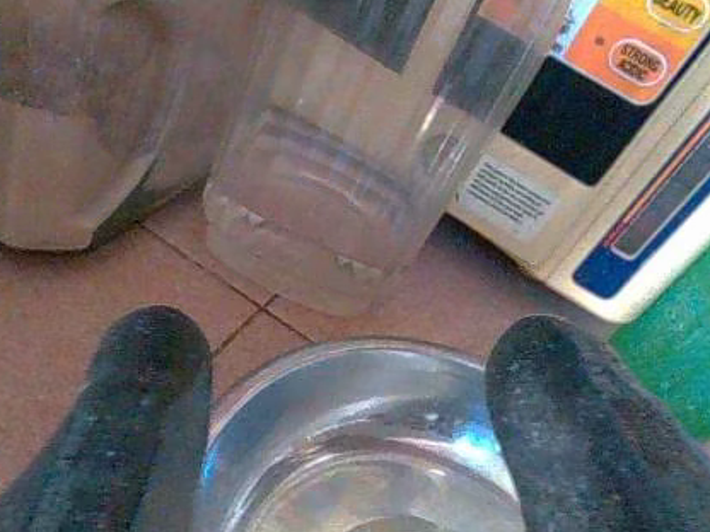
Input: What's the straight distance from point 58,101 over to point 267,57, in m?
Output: 0.062
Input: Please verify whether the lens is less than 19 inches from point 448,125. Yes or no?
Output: Yes
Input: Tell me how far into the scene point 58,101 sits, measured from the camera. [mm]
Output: 166
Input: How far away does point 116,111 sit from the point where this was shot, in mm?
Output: 175
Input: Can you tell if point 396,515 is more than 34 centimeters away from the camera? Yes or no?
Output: No
